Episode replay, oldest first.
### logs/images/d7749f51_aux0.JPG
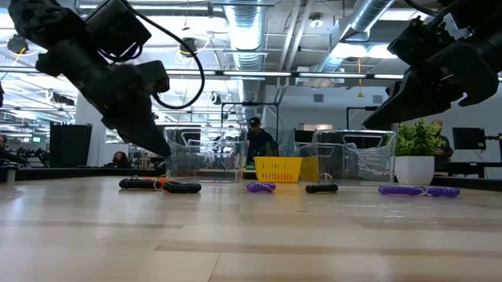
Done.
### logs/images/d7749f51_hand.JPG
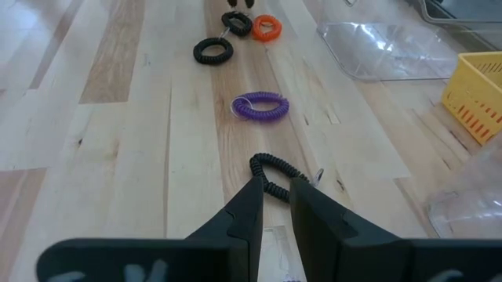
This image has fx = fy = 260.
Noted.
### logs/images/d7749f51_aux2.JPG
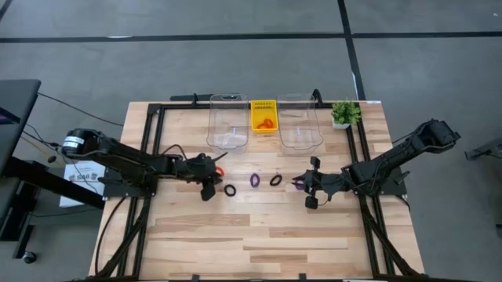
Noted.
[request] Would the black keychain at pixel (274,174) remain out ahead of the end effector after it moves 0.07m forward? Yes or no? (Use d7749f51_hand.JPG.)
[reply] Yes.
